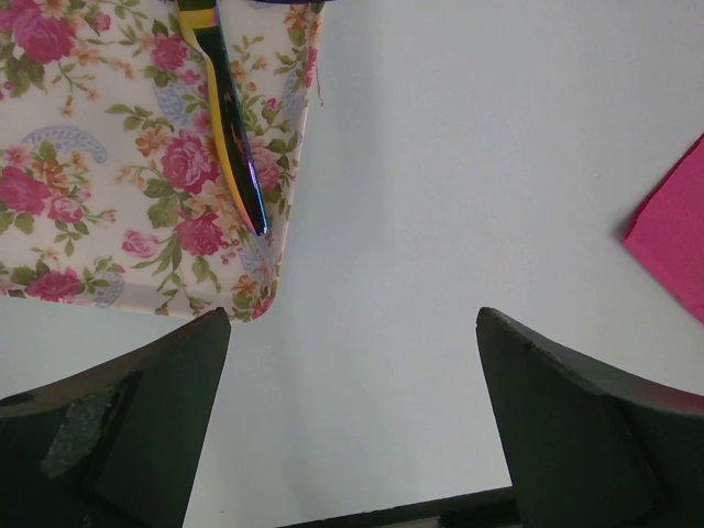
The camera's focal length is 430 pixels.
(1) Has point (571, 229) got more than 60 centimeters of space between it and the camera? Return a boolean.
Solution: false
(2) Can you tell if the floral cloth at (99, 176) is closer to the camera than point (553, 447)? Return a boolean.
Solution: false
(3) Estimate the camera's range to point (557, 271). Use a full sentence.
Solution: The estimated depth of point (557, 271) from the camera is 29.1 centimeters.
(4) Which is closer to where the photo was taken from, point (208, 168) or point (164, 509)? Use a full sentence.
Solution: Looking at point (208, 168) and point (164, 509), the camera sits closer to point (164, 509).
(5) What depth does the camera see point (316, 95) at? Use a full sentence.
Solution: The estimated depth of point (316, 95) from the camera is 23.4 centimeters.
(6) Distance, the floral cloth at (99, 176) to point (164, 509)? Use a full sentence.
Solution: The floral cloth at (99, 176) and point (164, 509) sit about 19.2 centimeters from each other.
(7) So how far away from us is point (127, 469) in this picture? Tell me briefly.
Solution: The scene depth at point (127, 469) is 8.5 centimeters.
